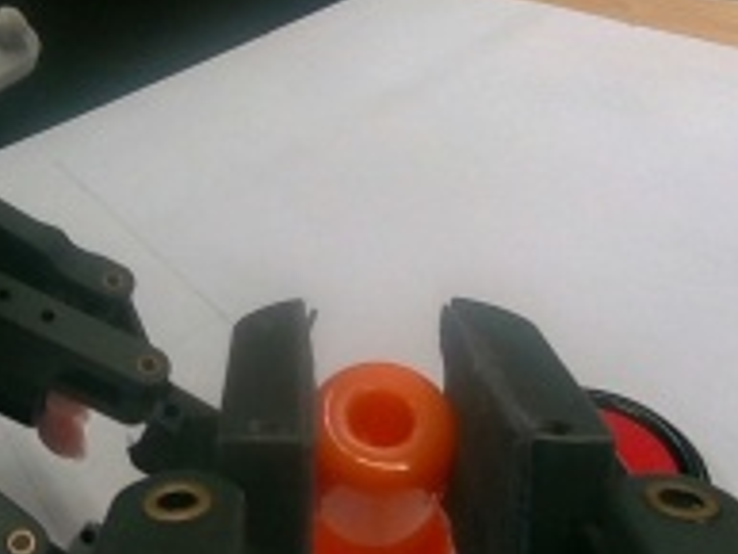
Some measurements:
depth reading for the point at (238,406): 80 mm.
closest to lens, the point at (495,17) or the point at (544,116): The point at (544,116).
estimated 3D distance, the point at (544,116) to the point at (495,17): 133 mm.
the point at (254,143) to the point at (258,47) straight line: 128 mm.
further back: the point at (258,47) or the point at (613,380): The point at (258,47).
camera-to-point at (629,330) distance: 285 mm.
